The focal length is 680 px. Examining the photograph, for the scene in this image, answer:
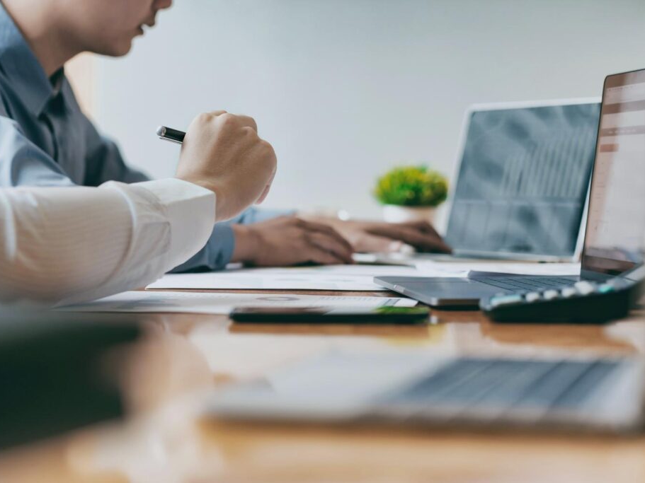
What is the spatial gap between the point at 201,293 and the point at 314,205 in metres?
2.08

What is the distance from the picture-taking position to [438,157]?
2660mm

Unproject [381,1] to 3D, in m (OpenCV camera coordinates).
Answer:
(0.23, -0.95, 2.69)

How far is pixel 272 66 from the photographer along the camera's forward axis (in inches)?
109

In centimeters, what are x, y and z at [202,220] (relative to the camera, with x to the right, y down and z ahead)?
(-10, -2, 57)

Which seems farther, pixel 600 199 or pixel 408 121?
pixel 408 121

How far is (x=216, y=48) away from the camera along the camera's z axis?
2780 mm

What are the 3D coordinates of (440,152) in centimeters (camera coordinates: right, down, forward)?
(46, -35, 266)

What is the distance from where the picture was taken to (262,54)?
2.76m

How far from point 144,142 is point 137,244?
96.3 inches

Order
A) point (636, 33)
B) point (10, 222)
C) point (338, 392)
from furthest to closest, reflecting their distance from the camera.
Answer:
point (636, 33), point (10, 222), point (338, 392)

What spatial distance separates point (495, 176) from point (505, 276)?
0.56 meters

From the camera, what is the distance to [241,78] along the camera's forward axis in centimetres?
278

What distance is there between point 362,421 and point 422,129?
2.54 metres

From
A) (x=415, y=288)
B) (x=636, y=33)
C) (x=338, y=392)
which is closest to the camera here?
(x=338, y=392)

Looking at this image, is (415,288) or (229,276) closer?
(415,288)

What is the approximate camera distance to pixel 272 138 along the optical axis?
8.99 ft

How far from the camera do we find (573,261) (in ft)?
3.56

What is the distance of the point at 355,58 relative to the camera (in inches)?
107

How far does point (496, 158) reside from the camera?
1220 millimetres

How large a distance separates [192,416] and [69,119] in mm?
977

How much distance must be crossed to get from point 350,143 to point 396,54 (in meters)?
0.39
